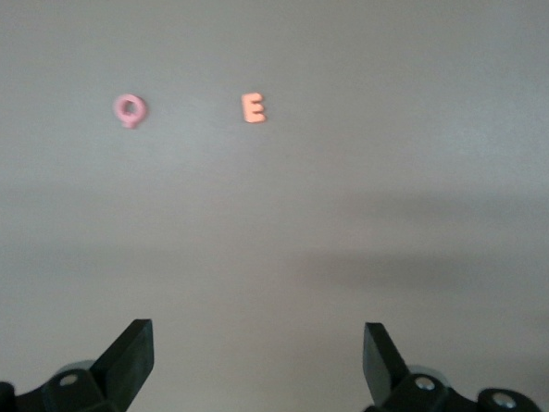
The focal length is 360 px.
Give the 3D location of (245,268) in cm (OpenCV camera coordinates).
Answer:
(-3.4, 7.4, 42.8)

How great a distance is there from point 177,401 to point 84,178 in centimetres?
30.1

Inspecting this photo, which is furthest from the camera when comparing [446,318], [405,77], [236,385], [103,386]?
[236,385]

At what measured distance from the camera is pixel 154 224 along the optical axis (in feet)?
1.409

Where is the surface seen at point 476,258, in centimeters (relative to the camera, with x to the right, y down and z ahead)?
(23.4, 6.1, 40.8)

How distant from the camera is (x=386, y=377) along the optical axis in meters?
0.116

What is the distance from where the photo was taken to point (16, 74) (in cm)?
41.8

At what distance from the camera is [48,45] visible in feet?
1.350

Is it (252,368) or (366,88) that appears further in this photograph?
(252,368)

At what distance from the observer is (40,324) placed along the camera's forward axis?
45.6 cm

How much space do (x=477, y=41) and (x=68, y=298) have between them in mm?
563

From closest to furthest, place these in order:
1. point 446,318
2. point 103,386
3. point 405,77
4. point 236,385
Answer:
point 103,386 < point 405,77 < point 446,318 < point 236,385

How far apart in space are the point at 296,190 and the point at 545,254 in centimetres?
29.5

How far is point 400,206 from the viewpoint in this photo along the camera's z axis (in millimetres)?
407

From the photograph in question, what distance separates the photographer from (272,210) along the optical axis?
1.370 ft

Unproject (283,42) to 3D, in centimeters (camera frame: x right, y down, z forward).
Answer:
(1.0, -18.1, 39.3)

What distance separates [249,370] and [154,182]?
0.844 ft

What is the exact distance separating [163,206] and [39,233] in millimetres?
161

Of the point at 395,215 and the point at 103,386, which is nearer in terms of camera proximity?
the point at 103,386

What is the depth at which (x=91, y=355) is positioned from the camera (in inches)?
17.96

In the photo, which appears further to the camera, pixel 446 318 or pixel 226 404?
pixel 226 404

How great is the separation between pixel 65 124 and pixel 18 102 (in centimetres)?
6.1

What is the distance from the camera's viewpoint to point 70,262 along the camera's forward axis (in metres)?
0.443
